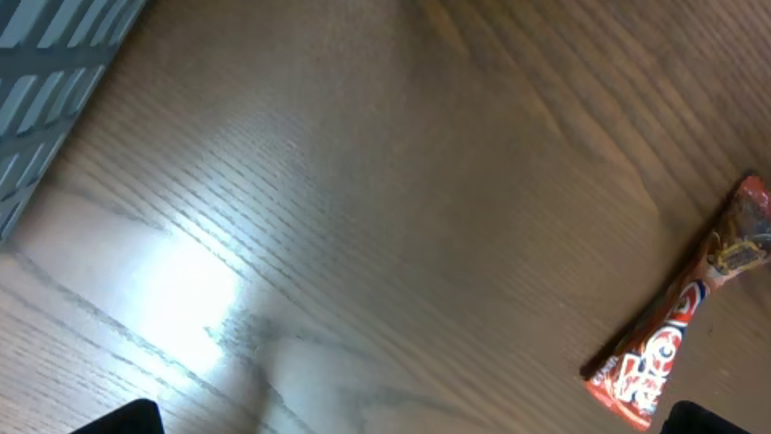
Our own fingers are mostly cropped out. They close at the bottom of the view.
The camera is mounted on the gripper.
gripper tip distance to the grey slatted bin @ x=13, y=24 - 162 mm.
